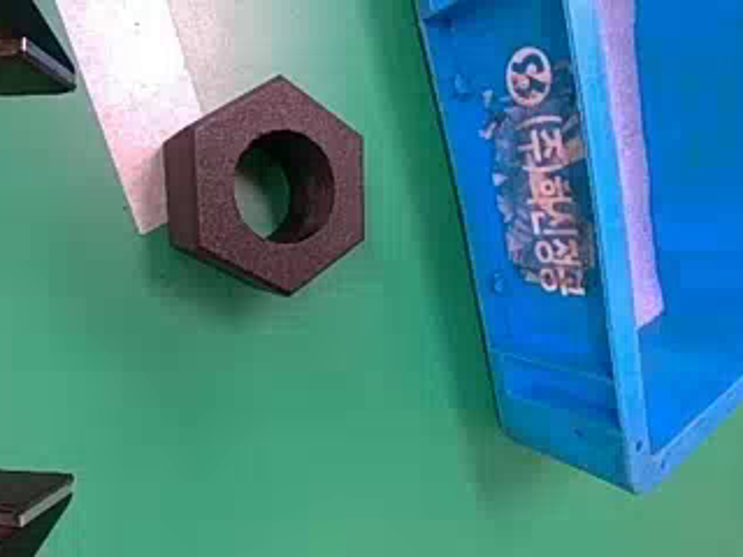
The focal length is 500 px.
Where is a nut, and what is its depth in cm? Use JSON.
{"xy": [275, 121], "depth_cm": 22.0}
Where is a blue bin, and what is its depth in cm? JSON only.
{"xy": [621, 386], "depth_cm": 27.3}
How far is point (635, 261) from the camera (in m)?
0.427
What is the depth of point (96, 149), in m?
0.234
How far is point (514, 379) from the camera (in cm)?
34.9
